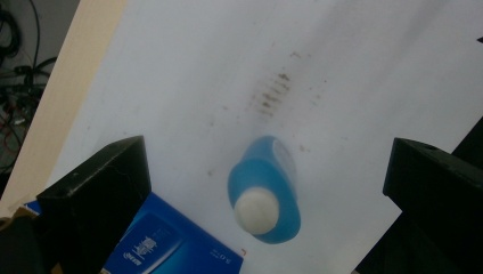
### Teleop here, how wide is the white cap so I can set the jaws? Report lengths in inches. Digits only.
1.2

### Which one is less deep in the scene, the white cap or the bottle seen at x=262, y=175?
white cap

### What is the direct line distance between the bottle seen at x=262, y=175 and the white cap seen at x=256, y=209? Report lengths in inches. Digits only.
1.3

